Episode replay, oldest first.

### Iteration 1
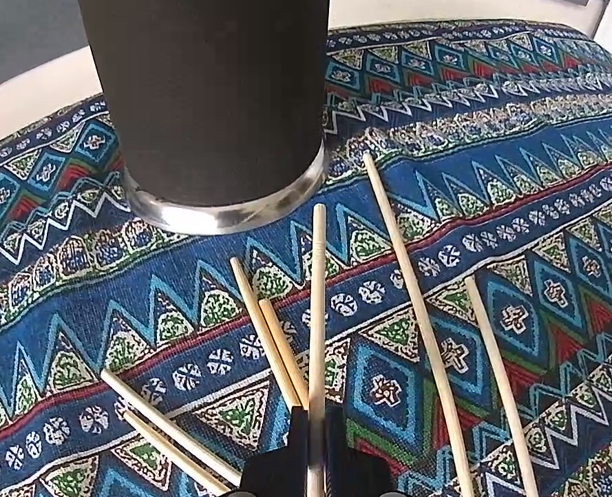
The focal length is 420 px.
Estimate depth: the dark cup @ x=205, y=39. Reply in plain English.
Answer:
It's 13.3 cm away.
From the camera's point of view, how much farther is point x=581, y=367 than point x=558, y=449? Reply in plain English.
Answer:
Point x=581, y=367 sits 2.3 cm further back.
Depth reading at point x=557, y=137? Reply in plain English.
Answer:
27.1 cm from the camera.

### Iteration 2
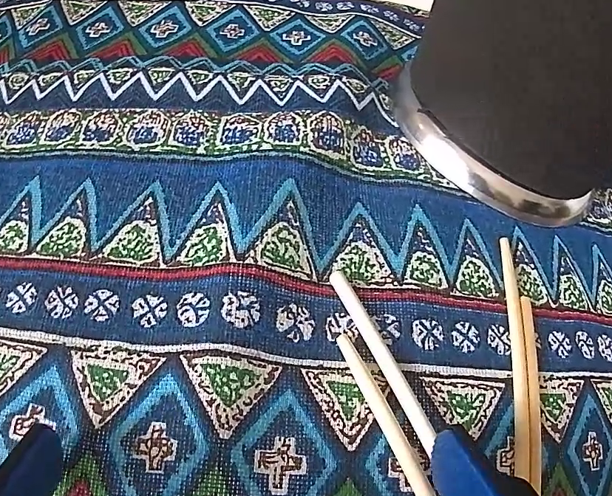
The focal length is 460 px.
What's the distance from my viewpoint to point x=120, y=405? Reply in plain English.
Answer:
Looks like 11.1 cm.

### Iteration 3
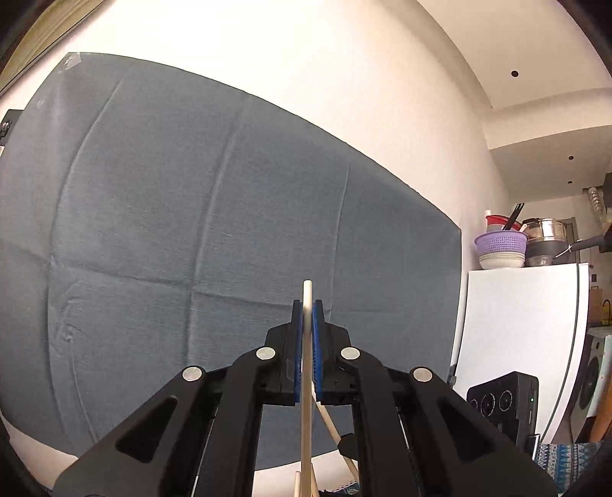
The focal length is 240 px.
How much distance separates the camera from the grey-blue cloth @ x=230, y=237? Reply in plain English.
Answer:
Approximately 28.1 cm.
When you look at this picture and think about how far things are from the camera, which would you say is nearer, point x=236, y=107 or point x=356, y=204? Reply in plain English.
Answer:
That's point x=236, y=107.
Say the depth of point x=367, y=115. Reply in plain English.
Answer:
45.9 cm.
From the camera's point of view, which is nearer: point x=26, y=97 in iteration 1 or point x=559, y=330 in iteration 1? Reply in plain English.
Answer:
Point x=559, y=330 in iteration 1 is closest.
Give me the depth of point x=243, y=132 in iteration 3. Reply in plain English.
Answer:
Looks like 29.9 cm.
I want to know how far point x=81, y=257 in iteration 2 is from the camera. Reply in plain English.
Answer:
I'd estimate 13.5 cm.
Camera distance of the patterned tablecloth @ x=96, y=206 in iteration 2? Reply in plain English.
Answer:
I'd estimate 14.7 cm.
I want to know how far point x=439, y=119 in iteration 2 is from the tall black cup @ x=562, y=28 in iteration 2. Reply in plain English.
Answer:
They're about 7.2 cm apart.
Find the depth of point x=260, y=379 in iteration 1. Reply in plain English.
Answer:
I'd say 15.8 cm.
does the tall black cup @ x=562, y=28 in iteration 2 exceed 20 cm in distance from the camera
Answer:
No.
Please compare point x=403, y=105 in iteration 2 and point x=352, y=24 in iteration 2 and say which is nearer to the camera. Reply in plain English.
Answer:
Point x=403, y=105 in iteration 2 is in front.
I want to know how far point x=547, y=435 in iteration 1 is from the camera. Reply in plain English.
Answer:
14.4 cm from the camera.
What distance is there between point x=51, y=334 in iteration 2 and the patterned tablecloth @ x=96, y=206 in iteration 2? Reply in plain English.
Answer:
About 5.1 cm.
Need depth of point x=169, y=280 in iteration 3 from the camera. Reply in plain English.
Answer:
Estimated at 23.3 cm.
